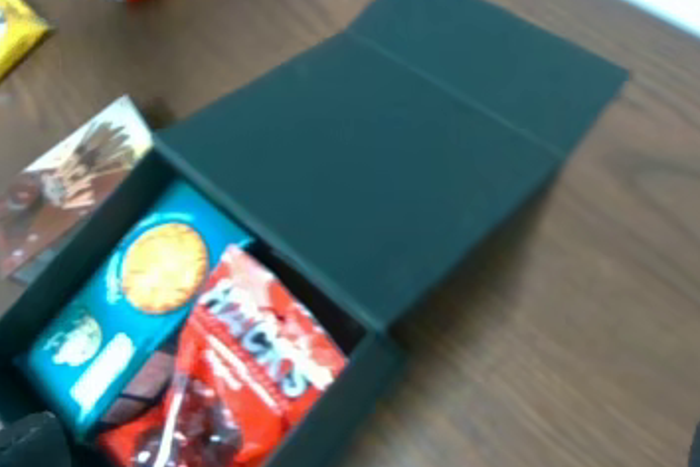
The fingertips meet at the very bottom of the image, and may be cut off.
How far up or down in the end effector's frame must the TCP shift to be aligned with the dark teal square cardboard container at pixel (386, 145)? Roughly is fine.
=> 5 cm down
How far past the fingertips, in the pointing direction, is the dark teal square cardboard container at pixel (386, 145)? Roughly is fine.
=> Approx. 33 cm
